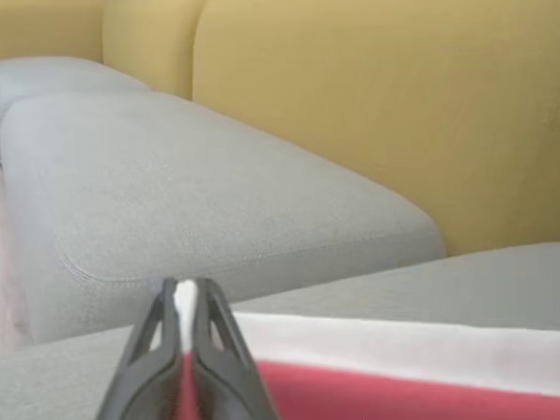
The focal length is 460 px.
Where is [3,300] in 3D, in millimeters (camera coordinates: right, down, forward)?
(-600, 194, 900)

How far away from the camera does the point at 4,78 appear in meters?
1.616

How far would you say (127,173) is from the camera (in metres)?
0.674

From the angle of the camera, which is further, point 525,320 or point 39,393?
point 525,320

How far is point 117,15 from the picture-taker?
2.153 m

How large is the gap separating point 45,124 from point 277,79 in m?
0.538

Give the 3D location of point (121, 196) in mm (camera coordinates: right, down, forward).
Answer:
(-211, -19, 598)

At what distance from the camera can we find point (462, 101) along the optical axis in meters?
0.745

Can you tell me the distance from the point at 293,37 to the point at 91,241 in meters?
0.734

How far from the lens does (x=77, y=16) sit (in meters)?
2.352

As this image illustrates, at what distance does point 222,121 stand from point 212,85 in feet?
1.159

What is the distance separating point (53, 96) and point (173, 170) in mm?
777

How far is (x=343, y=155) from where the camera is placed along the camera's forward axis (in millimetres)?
944

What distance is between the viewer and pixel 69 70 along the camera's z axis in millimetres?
1722

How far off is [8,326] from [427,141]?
0.836 m

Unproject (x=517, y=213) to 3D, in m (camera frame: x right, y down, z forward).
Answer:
(0.323, 0.008, 0.717)

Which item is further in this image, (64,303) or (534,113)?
(534,113)

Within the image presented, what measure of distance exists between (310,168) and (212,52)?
74.6 cm

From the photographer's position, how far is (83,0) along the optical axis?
237.9cm

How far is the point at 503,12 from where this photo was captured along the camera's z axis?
2.363 feet

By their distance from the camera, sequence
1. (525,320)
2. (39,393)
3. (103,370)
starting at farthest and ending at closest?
1. (525,320)
2. (103,370)
3. (39,393)

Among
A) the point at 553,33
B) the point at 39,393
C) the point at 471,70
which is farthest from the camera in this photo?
the point at 471,70

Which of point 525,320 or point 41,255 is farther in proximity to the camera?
point 41,255
